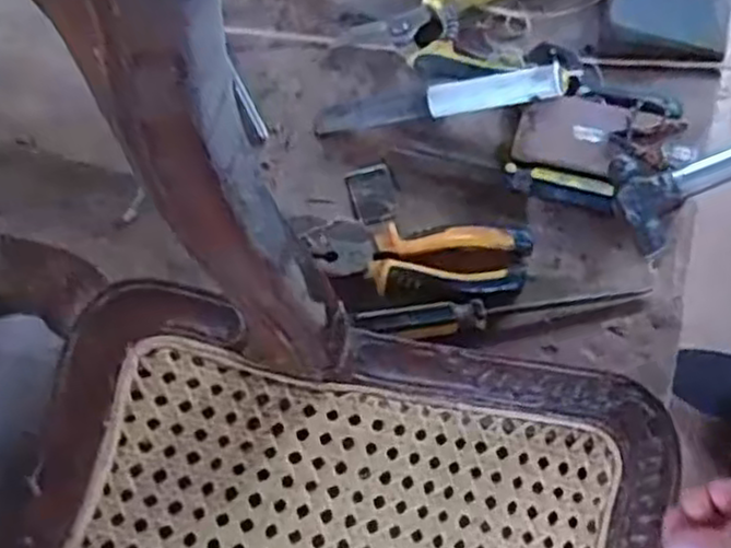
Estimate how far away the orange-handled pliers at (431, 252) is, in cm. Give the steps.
Opposite edges: (302, 239), (533, 246)
True span parallel to the image plane ≈ 15.9 cm
Apparent span = √((533 - 302)² + (246 - 239)²) = 231 px
Focal length ≈ 780 px
Depth = focal length · true span / apparent span = 780 · 15.9 / 231 = 53.7 cm
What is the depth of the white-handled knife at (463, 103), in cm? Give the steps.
Opposite edges: (317, 121), (578, 76)
True span parallel to the image plane ≈ 19.4 cm
Apparent span = √((578 - 317)² + (121 - 76)²) = 265 px
Depth = focal length · true span / apparent span = 780 · 19.4 / 265 = 57.1 cm
